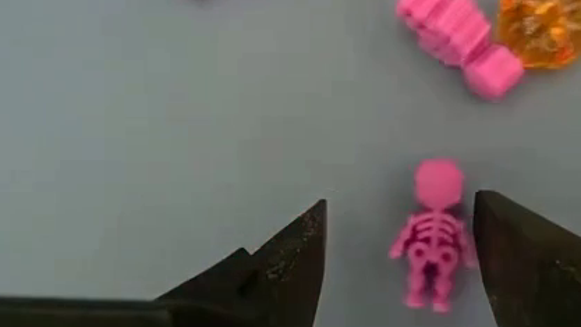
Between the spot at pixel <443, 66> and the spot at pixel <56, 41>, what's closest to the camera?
The spot at pixel <443, 66>.
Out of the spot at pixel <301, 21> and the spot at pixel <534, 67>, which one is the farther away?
The spot at pixel <301, 21>.
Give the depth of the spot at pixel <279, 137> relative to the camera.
123 millimeters.
